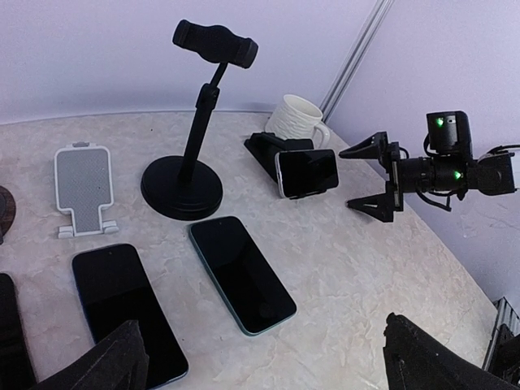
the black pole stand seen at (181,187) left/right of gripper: left
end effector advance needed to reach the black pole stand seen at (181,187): 26.7 cm
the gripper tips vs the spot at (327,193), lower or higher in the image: lower
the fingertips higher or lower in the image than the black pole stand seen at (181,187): lower
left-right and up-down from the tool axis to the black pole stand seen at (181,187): 10.2 cm left, 6.2 cm down
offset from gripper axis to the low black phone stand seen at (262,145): 0.5 cm right, 5.7 cm down
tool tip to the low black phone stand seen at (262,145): 43.8 cm
